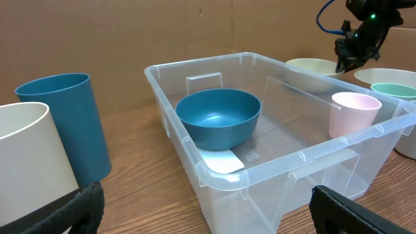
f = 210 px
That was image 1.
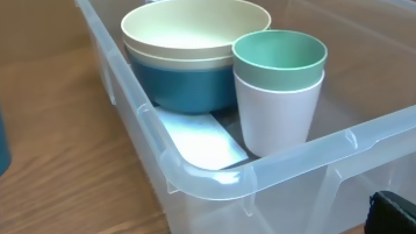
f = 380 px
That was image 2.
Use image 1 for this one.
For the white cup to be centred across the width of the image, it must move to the right.
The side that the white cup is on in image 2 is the right.
